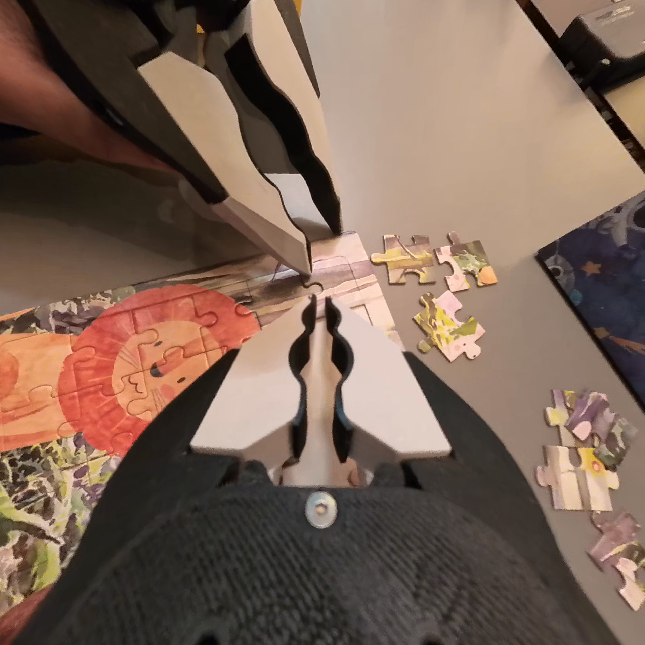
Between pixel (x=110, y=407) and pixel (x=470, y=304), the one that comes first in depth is pixel (x=110, y=407).
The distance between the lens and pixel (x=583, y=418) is 15.7 centimetres.
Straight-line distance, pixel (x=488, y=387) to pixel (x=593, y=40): 31.0 centimetres.
